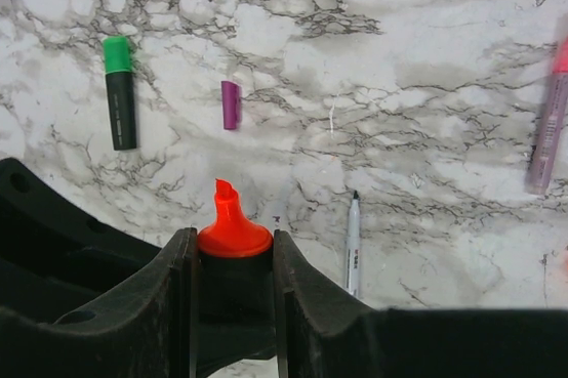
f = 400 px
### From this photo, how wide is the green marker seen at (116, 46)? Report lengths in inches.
around 1.0 in

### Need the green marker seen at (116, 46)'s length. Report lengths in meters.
around 0.106 m

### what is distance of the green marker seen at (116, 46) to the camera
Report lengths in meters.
around 0.377 m

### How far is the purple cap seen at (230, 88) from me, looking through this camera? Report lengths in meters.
around 0.344 m

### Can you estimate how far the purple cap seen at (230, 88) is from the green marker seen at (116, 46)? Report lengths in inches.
around 4.9 in

